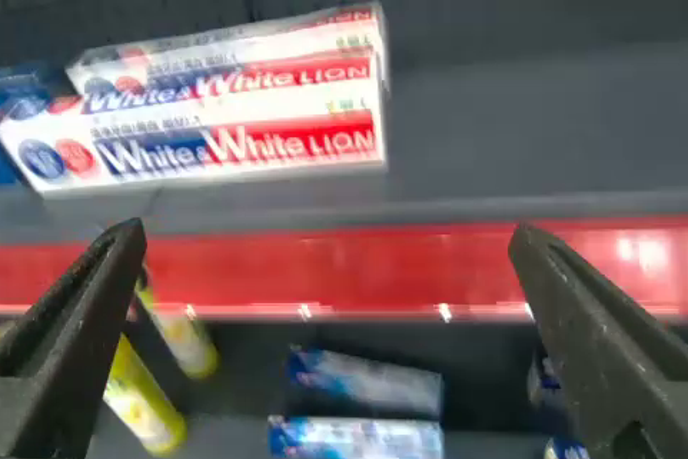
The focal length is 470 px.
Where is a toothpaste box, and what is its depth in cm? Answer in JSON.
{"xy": [279, 116], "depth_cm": 22.3}
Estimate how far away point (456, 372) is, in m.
0.562
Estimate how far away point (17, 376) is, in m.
0.081
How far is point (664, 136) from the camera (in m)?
0.202
